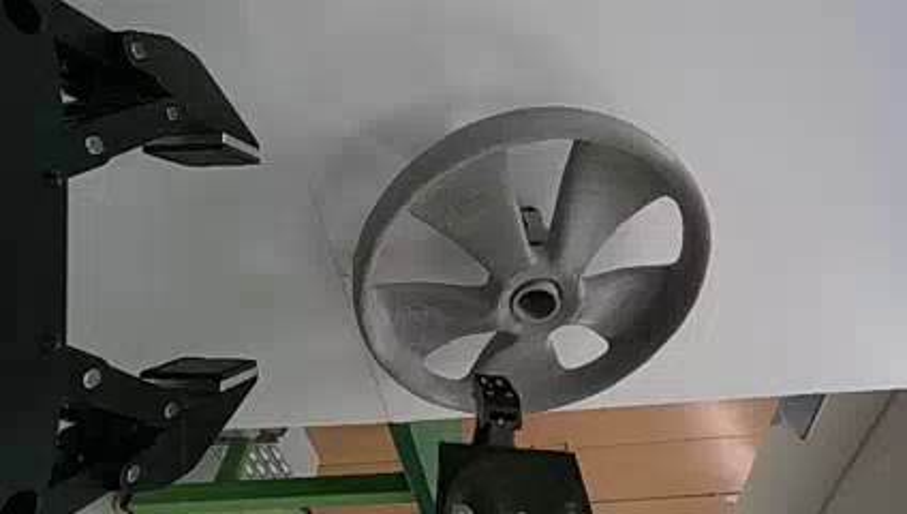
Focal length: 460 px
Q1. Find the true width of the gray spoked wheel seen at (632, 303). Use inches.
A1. Something like 10.6 in.

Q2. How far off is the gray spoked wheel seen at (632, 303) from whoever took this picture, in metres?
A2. Looks like 0.411 m.

